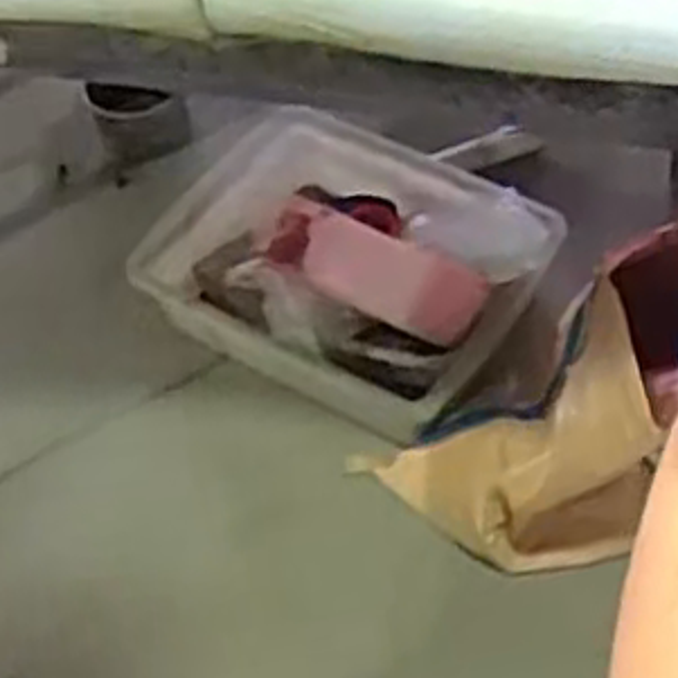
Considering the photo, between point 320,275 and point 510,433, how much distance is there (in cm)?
35.5

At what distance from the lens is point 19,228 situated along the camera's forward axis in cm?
223.4

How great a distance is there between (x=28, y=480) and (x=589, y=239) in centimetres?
80.6

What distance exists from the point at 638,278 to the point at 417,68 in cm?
71.8

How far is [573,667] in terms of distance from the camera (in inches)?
60.21

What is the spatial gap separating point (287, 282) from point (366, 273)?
4.13 inches

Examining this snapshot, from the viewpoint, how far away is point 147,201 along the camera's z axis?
2371mm

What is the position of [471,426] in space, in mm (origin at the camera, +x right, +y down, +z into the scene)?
(165, 108, 1708)

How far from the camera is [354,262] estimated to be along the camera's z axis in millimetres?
1858

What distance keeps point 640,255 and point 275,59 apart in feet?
2.398

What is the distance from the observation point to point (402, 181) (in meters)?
2.136

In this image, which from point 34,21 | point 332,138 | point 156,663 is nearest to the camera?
point 34,21

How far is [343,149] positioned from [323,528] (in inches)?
23.89

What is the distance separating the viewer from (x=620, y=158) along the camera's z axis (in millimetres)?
1924

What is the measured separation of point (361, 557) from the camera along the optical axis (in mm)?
1854

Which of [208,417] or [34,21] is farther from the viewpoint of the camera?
[208,417]

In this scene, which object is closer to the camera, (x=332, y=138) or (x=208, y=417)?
(x=208, y=417)

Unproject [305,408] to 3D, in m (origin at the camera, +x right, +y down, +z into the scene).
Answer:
(-0.042, 0.089, 1.835)

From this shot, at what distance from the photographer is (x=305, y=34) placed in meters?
0.965

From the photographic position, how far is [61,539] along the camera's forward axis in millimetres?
1767

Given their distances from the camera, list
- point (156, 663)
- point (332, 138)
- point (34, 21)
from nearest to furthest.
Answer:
point (34, 21)
point (156, 663)
point (332, 138)

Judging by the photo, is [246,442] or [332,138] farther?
[332,138]

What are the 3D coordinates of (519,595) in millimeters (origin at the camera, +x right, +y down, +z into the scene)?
(208, 293, 1594)
